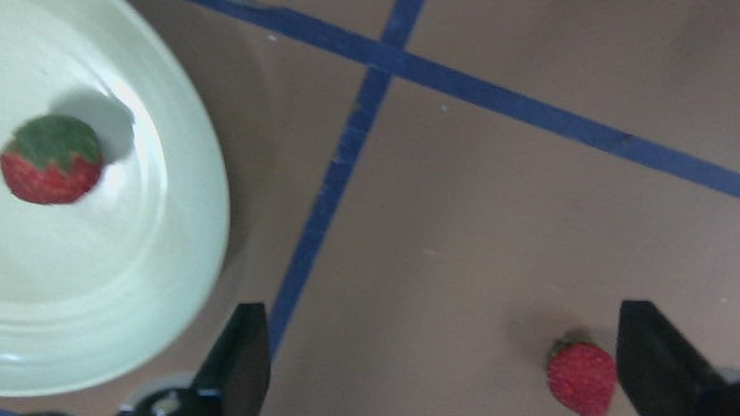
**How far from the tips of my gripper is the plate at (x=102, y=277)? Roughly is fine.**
6 inches

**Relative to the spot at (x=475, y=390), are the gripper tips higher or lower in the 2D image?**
Higher

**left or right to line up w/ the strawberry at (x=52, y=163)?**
Left

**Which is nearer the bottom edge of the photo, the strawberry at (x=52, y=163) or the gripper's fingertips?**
The gripper's fingertips

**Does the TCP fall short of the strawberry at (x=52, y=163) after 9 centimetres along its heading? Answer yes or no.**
No

